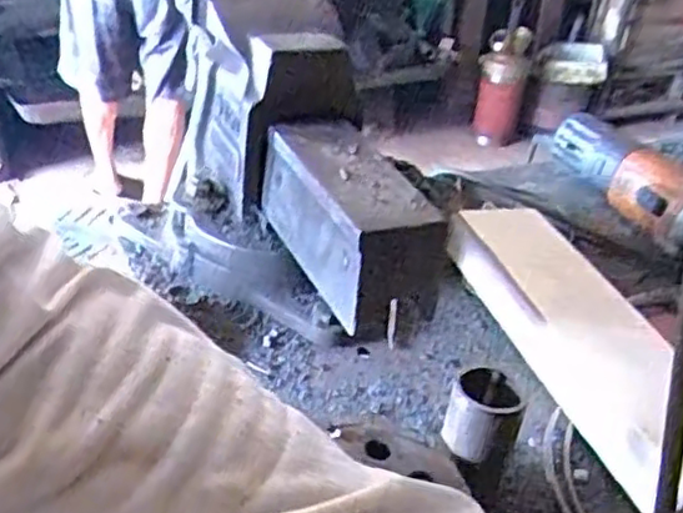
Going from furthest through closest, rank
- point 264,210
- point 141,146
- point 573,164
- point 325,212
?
1. point 141,146
2. point 573,164
3. point 264,210
4. point 325,212

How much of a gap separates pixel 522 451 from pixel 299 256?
19.9cm

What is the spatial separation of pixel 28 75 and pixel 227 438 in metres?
2.583

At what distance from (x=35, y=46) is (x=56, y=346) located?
2523 mm

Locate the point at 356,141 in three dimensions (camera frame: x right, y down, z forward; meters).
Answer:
(0.010, -0.081, 0.565)

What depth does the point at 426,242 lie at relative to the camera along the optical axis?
48.1cm

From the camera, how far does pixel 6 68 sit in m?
2.612

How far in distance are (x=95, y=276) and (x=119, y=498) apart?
0.074m

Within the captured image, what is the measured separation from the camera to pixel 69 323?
24.9 cm

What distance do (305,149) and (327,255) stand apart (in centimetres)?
8.9

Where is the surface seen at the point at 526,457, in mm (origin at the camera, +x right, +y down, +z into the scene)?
(117, 127, 502)

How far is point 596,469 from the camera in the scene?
495 mm

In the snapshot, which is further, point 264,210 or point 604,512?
point 264,210

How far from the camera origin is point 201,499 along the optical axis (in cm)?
24.1

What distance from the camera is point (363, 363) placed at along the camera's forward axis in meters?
0.569

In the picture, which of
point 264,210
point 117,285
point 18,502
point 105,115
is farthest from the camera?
point 105,115

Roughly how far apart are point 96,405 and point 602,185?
64.9 centimetres

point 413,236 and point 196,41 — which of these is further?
point 196,41

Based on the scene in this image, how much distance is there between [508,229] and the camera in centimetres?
68.7

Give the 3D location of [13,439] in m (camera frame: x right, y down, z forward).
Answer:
(-0.102, 0.057, 0.237)

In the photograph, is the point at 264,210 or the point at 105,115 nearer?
the point at 264,210

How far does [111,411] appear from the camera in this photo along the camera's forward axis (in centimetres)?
24.3

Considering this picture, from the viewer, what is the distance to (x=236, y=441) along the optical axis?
249 millimetres
